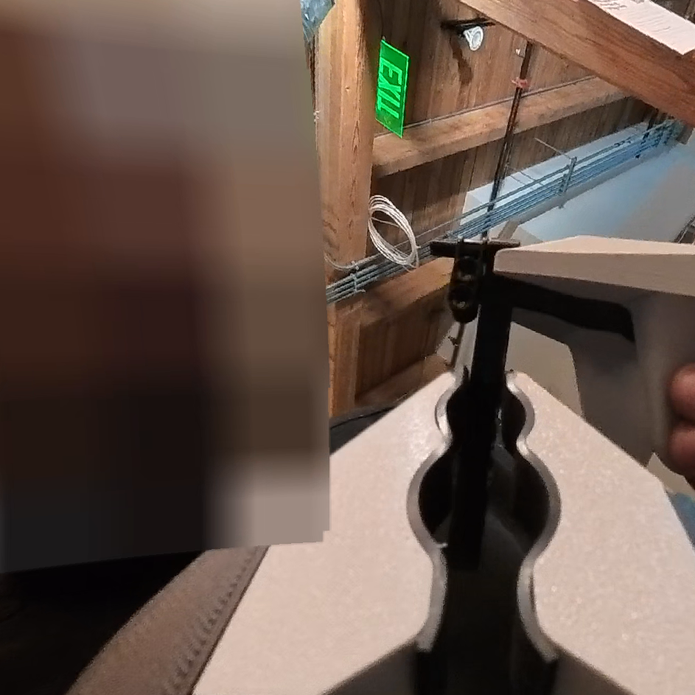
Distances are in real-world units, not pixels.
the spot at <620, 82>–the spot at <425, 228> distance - 9.5 feet
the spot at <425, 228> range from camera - 15.4 feet
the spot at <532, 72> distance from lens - 14.9 feet
